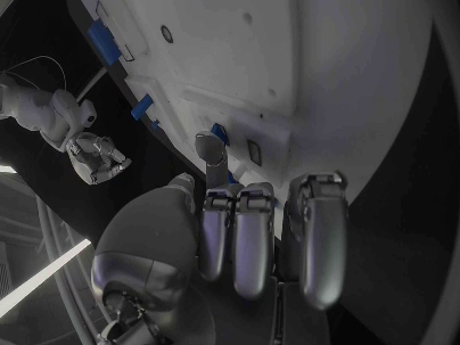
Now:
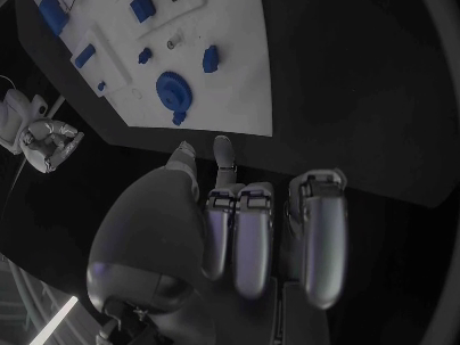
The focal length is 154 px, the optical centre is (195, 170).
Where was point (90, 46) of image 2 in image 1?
[148, 96]
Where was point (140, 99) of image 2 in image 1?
[193, 152]
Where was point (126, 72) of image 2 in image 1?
[184, 133]
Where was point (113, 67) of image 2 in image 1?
[171, 126]
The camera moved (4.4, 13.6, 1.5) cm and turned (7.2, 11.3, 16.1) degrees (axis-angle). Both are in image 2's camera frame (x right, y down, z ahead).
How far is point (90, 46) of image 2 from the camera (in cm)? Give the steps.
In image 1: (148, 96)
Lens distortion: too large to triangulate
Estimated depth ≈ 19.2 cm
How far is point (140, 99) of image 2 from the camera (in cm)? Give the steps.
In image 1: (193, 152)
Lens distortion: too large to triangulate
Estimated depth ≈ 28.9 cm
